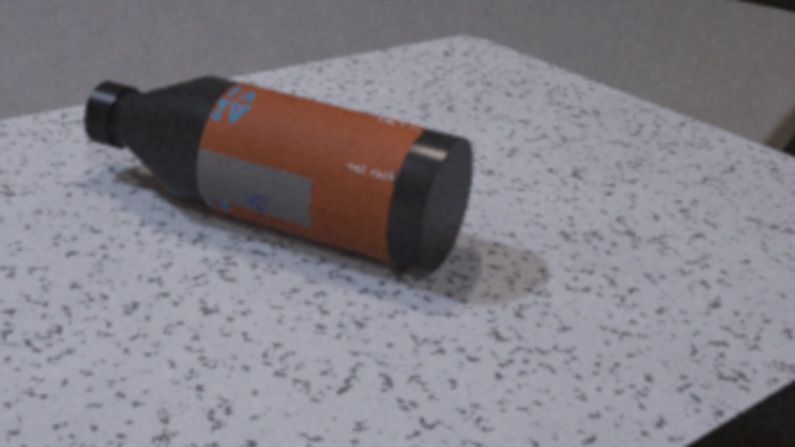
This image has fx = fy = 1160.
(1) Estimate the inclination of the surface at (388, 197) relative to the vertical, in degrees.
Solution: Approximately 20 deg
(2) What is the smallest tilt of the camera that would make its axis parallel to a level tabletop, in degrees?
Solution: Approximately 26 deg
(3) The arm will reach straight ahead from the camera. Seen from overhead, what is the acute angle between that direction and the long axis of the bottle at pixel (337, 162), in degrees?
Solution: Approximately 69 deg
